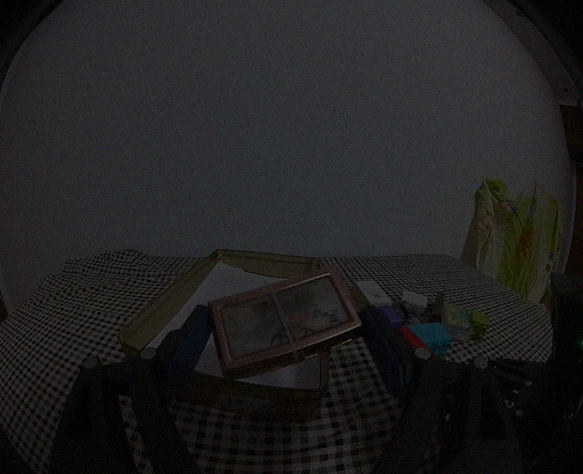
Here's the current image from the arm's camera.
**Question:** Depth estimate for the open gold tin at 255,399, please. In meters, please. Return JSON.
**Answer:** {"result_m": 0.125}

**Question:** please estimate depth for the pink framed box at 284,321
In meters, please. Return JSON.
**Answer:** {"result_m": 0.107}

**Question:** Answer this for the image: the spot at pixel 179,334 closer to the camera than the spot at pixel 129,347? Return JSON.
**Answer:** {"result": true}

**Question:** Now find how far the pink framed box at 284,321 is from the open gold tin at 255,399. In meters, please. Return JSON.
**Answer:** {"result_m": 0.071}

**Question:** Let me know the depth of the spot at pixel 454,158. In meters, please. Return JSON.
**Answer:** {"result_m": 0.493}

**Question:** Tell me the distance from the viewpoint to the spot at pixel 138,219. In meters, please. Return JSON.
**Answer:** {"result_m": 0.444}

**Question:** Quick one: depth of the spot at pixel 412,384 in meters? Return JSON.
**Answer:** {"result_m": 0.061}

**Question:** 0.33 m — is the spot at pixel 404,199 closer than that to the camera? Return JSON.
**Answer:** {"result": false}

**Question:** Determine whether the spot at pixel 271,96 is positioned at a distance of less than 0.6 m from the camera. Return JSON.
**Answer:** {"result": true}

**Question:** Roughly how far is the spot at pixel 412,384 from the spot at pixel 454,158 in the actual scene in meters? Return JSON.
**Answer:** {"result_m": 0.719}

